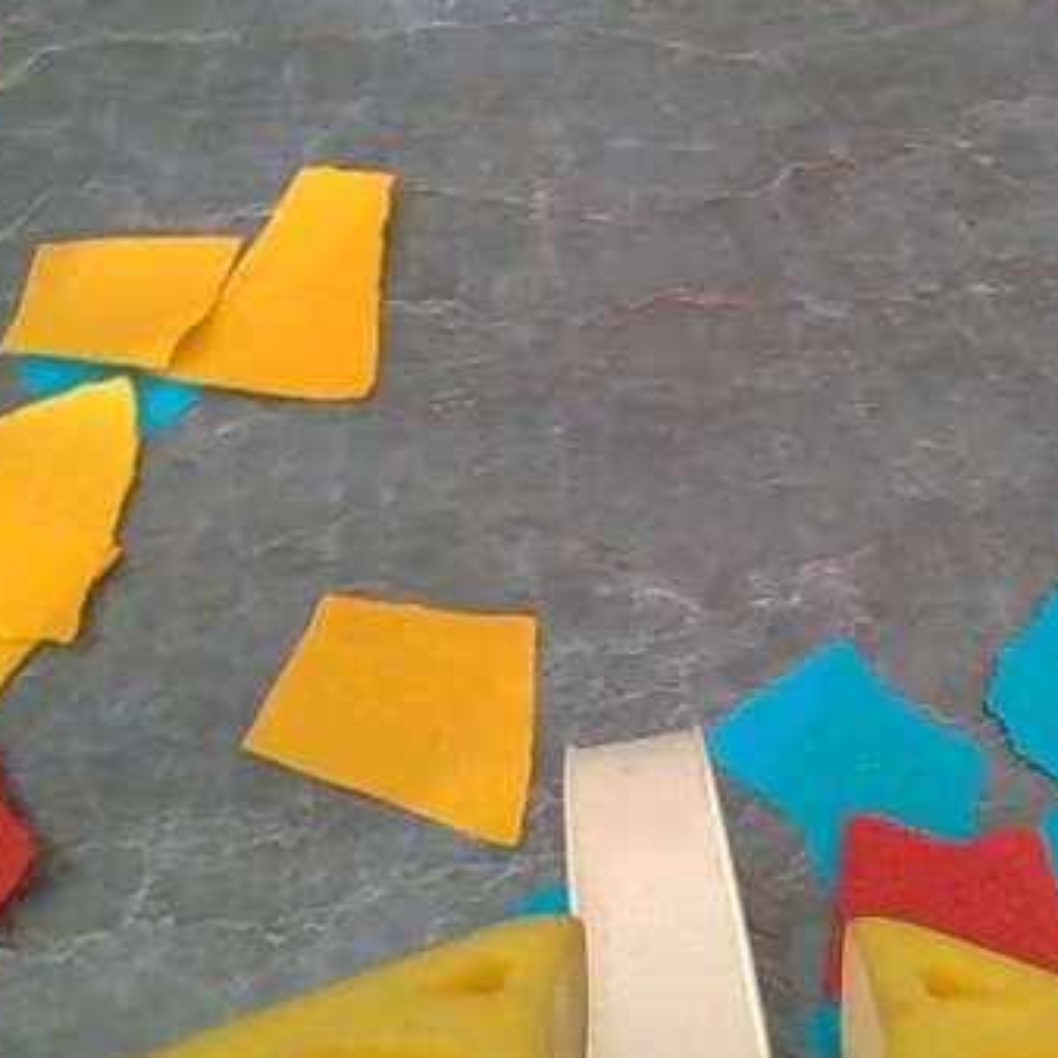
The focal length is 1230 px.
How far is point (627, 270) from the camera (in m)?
0.326
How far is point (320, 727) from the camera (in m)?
0.264
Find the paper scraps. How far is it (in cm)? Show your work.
Location: (408, 715)
Edge pixels: (296, 651), (535, 738)
Span in the image = sqrt((535 - 296)**2 + (738 - 651)**2) = 254 px
Real span ~ 5.7 cm
Depth = focal length * real span / span in the image = 1230 * 5.7 / 254 = 27.6 cm
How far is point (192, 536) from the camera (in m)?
0.286
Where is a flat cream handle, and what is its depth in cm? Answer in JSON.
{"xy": [658, 906], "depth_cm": 16.1}
